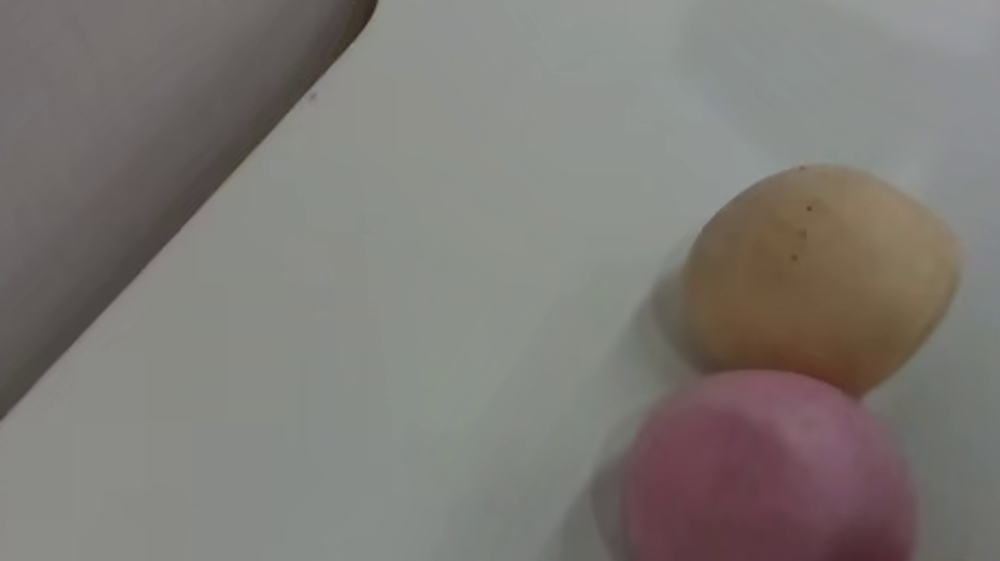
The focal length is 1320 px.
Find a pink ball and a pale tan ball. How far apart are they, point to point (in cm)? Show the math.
Pink ball: pixel (768, 505), depth: about 28.1 cm
Pale tan ball: pixel (822, 277), depth: about 30.8 cm
Gap in the image plane: about 5.4 cm
Depth gap = 30.8 - 28.1 = 2.7 cm
Distance = sqrt(gap in the image plane^2 + depth gap^2) = sqrt(5.4^2 + 2.7^2) = 6.0 cm
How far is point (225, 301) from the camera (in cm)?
36.7
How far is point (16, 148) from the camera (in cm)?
34.4
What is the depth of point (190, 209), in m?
0.423
